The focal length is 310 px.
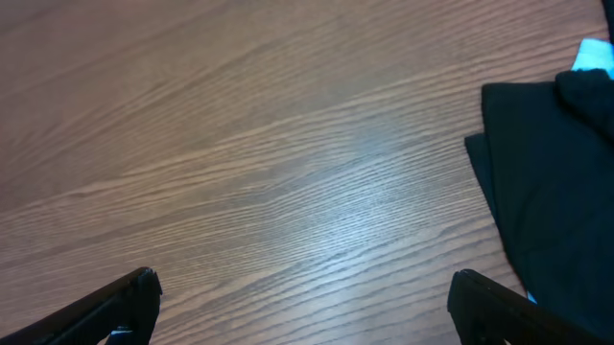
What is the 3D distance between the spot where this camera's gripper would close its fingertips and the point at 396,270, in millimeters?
225

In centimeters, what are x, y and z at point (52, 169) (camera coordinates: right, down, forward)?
(-36.2, -0.3, 44.3)

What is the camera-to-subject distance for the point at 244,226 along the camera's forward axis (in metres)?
0.344

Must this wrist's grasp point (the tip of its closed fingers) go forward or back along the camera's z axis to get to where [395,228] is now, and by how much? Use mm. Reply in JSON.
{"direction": "forward", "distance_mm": 210}

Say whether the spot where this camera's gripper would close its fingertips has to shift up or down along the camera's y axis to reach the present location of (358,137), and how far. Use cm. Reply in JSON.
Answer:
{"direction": "up", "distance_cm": 7.2}

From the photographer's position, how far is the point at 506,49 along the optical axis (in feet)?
1.077

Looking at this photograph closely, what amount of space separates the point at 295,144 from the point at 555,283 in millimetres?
268

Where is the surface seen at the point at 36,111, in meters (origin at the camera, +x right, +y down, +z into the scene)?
(-0.424, -0.095, 0.489)

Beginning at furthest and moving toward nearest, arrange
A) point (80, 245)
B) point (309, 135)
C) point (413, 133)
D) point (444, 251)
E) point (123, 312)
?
1. point (80, 245)
2. point (309, 135)
3. point (413, 133)
4. point (444, 251)
5. point (123, 312)

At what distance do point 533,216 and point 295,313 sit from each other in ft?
0.766

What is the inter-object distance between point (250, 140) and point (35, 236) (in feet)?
1.063

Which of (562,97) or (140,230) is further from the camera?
(140,230)

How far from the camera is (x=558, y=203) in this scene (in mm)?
266

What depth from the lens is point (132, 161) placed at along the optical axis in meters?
0.410

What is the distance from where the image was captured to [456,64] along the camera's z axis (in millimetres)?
337

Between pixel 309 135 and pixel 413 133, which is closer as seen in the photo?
pixel 413 133

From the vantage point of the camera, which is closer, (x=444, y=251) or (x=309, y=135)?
(x=444, y=251)

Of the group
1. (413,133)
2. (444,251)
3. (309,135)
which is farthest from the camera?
(309,135)

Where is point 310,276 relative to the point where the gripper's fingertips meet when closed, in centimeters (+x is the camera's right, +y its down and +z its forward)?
(0.6, 7.1, 21.7)

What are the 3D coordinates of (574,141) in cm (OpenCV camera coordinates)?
(24.6, -2.7, 28.0)

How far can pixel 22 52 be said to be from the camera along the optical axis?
543 mm

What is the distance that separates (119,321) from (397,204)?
0.895ft

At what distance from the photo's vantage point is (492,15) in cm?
34.3

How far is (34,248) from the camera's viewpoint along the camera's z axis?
0.409 metres

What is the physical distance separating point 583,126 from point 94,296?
0.377 meters

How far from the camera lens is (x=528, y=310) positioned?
0.066 metres

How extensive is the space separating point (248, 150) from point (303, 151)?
6.8 cm
